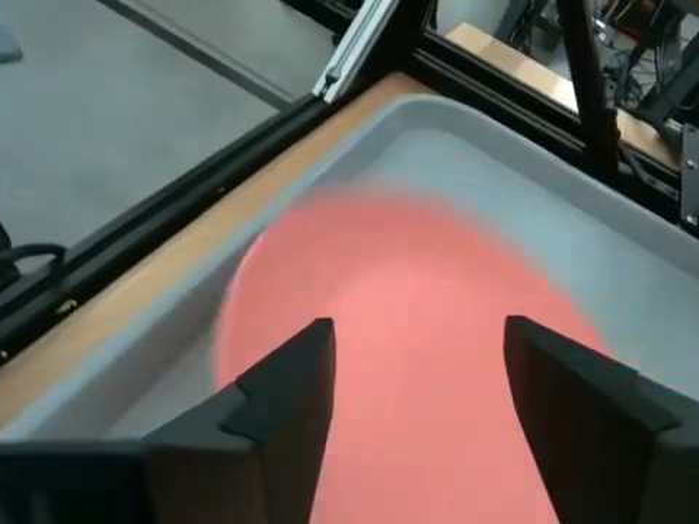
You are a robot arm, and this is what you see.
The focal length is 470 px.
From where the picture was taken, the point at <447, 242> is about 12.2 inches away.
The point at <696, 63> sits 72.8 inches from the camera.
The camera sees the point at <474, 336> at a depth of 11.1 inches.
